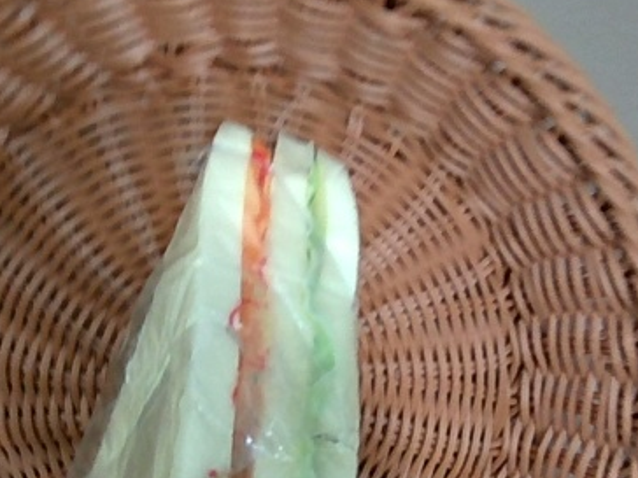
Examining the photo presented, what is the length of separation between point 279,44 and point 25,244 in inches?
4.32

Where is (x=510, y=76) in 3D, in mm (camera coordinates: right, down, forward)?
(57, -48, 209)

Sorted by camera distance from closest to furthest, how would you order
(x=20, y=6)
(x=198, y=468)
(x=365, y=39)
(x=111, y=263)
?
1. (x=198, y=468)
2. (x=20, y=6)
3. (x=365, y=39)
4. (x=111, y=263)

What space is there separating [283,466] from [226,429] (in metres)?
0.01

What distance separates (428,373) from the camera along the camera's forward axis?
0.25 m

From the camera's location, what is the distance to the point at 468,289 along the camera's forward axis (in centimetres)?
25.1

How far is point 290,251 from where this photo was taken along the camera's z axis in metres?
0.18

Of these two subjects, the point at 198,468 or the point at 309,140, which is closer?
the point at 198,468

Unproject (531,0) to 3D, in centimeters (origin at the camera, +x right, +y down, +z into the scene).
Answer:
(7.8, -8.6, 25.7)

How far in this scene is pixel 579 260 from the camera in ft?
0.75

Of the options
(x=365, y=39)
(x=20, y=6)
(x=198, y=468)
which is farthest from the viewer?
(x=365, y=39)

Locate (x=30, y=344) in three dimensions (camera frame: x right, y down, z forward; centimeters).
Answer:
(-10.2, 3.7, 23.6)

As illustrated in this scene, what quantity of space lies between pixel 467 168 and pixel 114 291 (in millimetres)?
132

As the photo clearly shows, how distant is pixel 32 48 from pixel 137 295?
0.282 feet

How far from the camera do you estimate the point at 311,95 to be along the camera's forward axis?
0.24m

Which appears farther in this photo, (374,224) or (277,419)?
(374,224)

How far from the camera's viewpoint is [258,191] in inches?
7.79

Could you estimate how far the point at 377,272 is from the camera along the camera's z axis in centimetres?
24.6

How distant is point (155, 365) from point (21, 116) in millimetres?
103

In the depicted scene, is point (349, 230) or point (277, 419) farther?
point (349, 230)

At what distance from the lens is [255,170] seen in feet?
0.67

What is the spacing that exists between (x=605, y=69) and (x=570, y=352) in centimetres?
10.7

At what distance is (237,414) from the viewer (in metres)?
0.15
